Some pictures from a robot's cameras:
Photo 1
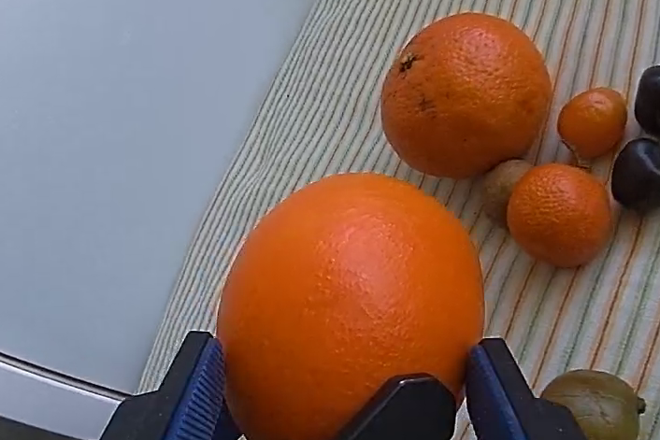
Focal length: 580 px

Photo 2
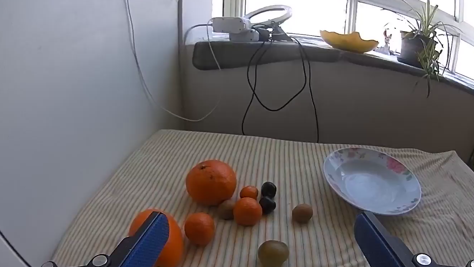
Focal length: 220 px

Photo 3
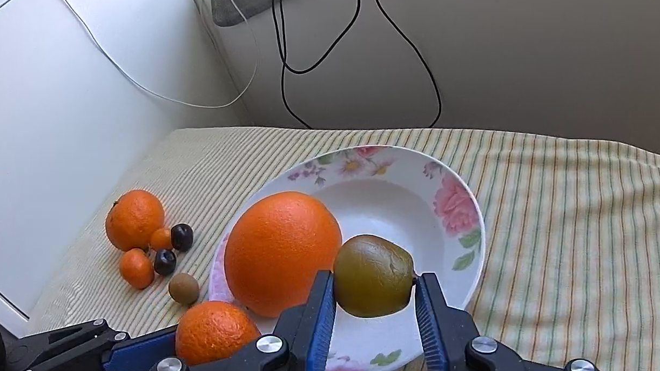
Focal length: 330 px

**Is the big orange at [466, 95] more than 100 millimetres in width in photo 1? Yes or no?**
No

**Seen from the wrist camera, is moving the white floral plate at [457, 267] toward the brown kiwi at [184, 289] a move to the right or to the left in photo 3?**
Left

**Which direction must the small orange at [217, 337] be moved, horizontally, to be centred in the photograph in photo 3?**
Right

